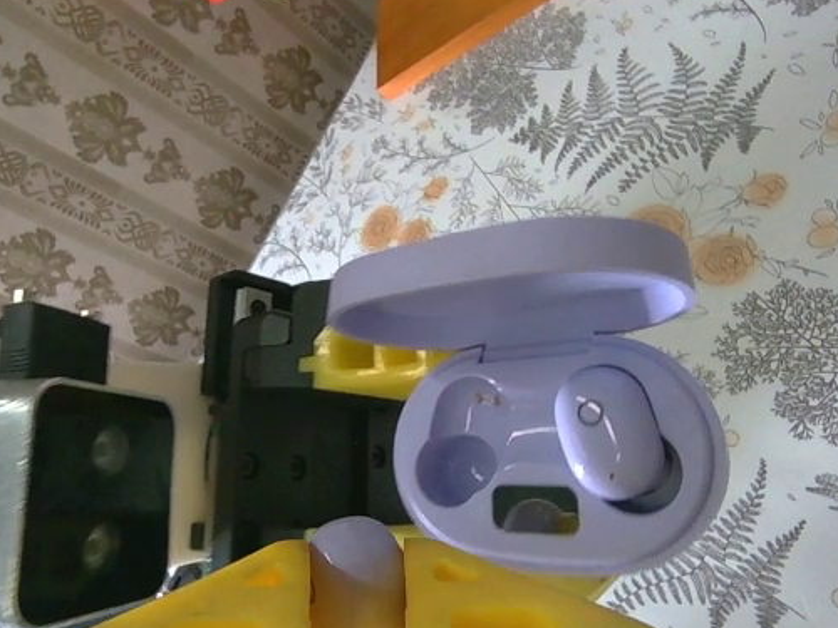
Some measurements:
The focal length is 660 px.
**For the sentence 'the earbud at (605, 422) is ___ than the charging case at (535, 300)', which word would give a correct statement, smaller or bigger? Return JSON.**
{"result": "smaller"}

**If the arm reached for the image centre instead of the earbud at (605, 422), which way would it be off from the earbud at (605, 422), right or left? Return JSON.**
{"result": "left"}

**Ignoring the half of the frame that the earbud at (605, 422) is in, which half remains to look at, right or left? Return JSON.**
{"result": "left"}

**If the length of the charging case at (535, 300) is found by multiplying the length of the earbud at (605, 422) by some factor, would a factor bigger than 1 be wrong? Return JSON.**
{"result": "no"}

